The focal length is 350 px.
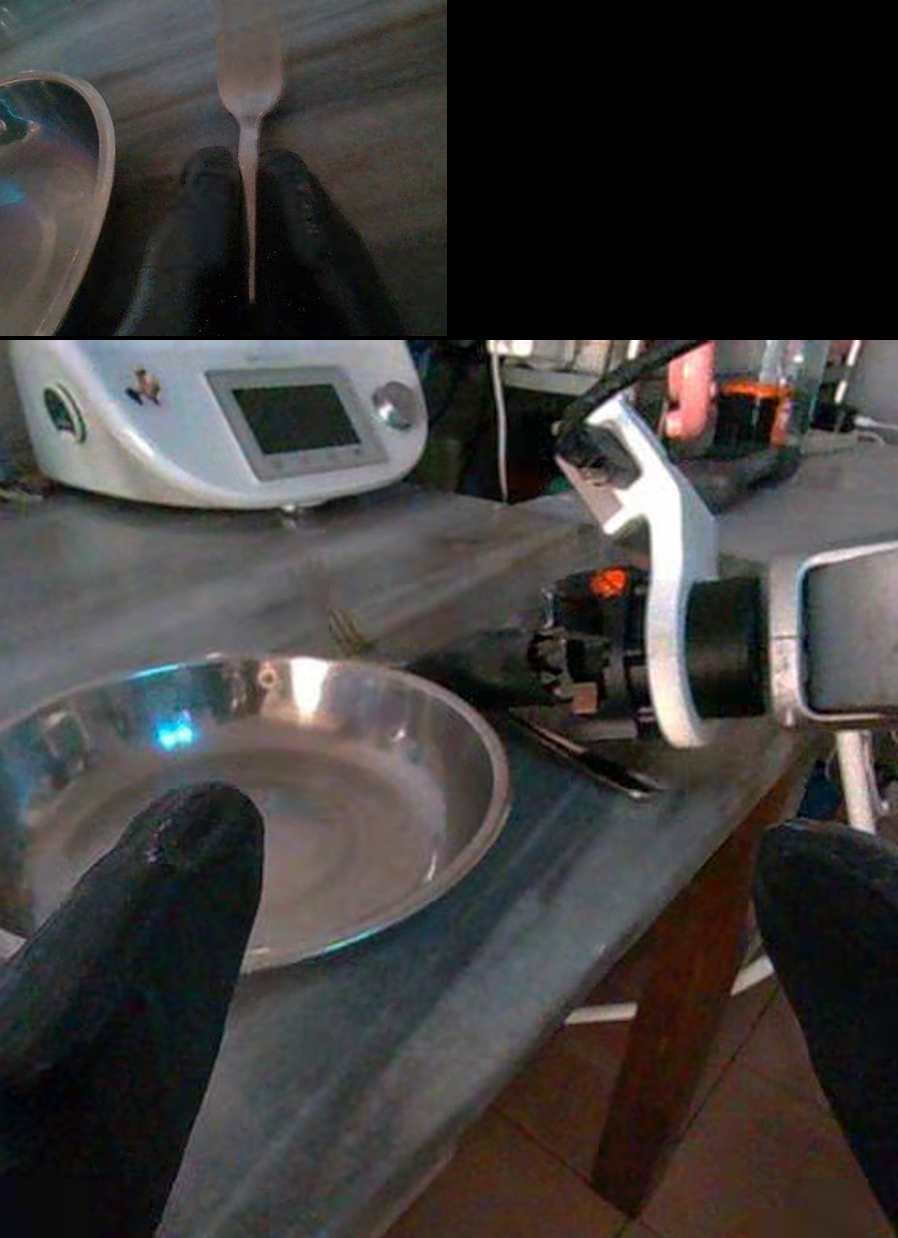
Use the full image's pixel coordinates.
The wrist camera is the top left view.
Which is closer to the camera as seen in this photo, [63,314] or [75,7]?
[63,314]

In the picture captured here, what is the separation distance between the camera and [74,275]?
0.321 ft

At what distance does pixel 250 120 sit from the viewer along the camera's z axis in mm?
123

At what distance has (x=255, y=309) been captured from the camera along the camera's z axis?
7.4 centimetres

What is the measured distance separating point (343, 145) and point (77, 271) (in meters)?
0.081

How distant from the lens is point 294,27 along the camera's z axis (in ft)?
0.442

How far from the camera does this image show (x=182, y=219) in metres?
0.064

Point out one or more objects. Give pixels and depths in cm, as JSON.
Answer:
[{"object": "fork", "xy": [249, 80], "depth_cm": 13.2}]

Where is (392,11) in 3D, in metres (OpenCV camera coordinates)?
(0.062, -0.057, 0.123)

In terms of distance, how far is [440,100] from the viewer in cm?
9.6

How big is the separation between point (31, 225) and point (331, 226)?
4.35 inches

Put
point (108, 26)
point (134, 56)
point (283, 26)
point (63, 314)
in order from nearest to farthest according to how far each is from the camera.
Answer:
point (63, 314)
point (283, 26)
point (134, 56)
point (108, 26)

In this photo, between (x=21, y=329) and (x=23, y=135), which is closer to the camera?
(x=21, y=329)

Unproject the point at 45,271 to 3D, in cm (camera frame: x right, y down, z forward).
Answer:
(-5.8, 3.3, 11.4)

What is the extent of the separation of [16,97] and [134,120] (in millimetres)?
48

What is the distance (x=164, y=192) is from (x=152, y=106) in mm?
45

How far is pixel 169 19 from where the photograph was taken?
0.584 feet

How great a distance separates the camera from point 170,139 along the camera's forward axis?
0.121m
